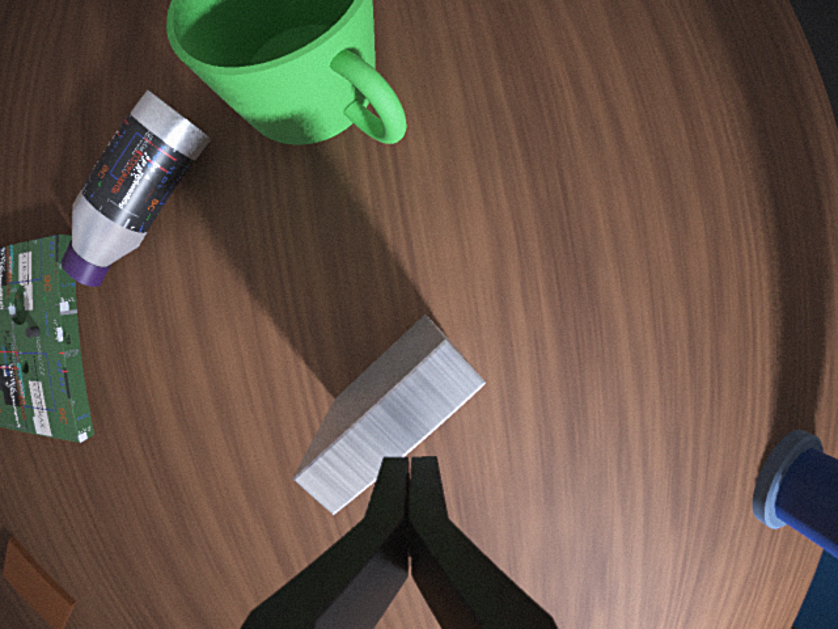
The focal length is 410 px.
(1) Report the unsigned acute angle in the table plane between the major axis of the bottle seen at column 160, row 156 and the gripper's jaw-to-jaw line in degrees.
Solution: 50
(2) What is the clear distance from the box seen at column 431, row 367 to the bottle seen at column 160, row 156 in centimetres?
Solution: 14.0
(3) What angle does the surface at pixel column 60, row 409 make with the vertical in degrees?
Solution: 90
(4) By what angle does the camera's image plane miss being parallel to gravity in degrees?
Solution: 85
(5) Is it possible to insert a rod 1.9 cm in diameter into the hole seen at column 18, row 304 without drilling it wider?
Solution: Yes.
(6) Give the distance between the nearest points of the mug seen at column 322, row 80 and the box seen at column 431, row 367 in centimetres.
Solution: 8.0
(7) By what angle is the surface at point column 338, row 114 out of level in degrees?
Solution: 88
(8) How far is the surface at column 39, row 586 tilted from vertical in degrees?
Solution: 89
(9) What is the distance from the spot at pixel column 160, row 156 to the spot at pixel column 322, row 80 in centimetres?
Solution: 9.4
